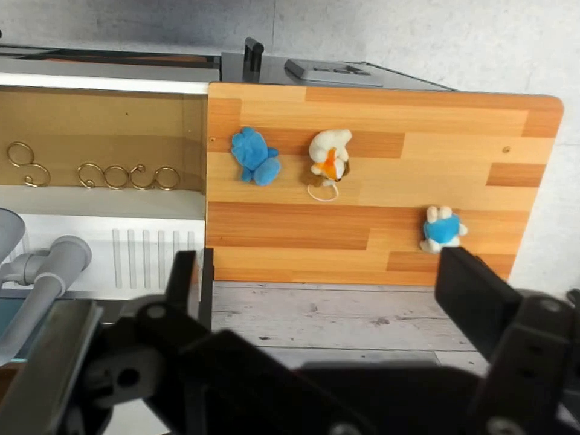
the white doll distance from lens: 50.6 cm.
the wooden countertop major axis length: 41.6 cm.
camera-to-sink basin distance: 58.5 cm.
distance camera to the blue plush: 49.4 cm.
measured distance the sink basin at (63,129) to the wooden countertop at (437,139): 47.2 cm.
